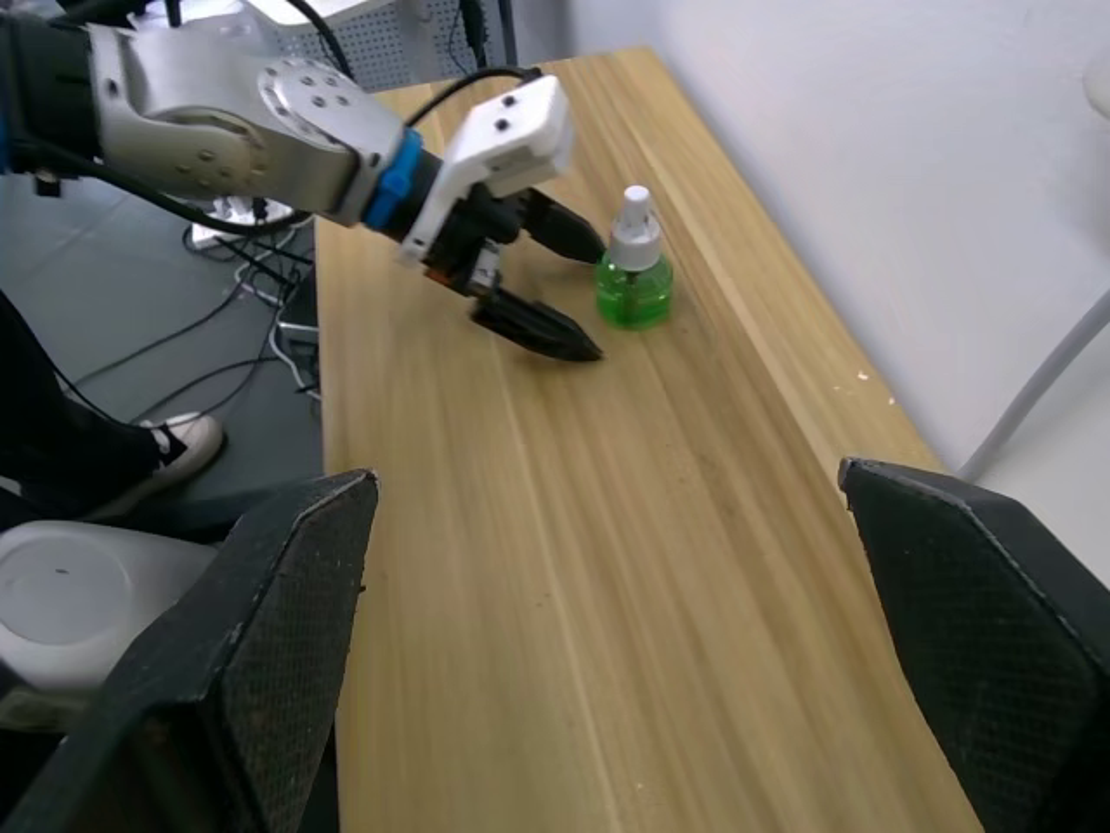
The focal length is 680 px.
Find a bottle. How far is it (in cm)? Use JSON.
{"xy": [633, 273], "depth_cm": 36.4}
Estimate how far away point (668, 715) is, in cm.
26.1
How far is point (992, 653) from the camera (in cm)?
7.0
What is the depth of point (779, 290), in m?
0.399
